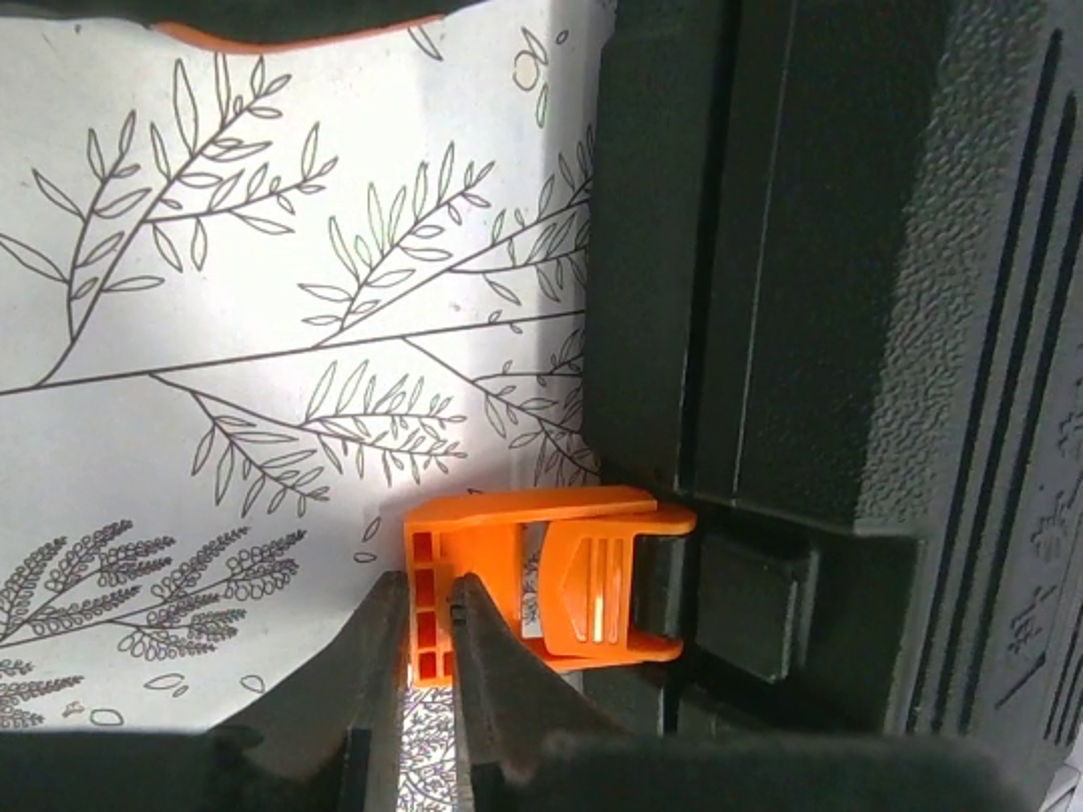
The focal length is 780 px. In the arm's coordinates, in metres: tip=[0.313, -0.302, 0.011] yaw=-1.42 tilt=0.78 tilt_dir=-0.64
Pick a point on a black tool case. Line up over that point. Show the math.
Black tool case: pixel (834, 300)
Spot straight below the gripper: (411, 581)
Gap right in the picture ≈ 0.035 m
Gap up in the picture ≈ 0.057 m
Picture right, in the arm's axes = (cos(yaw), sin(yaw)) = (cos(-1.42), sin(-1.42)) = (0.150, -0.989)
Picture up, in the arm's axes = (-sin(yaw), cos(yaw)) = (0.989, 0.150)
Move = gap right · picture right + gap up · picture up = 0.035 · (0.150, -0.989) + 0.057 · (0.989, 0.150) = (0.062, -0.026) m
New position = tip + move = (0.313, -0.302) + (0.062, -0.026) = (0.375, -0.328) m
Distance to move = √(0.062² + (-0.026)²) = 0.067 m
Lined up to begin with (within 0.02 m)? 0.067 ≥ 0.02, so no
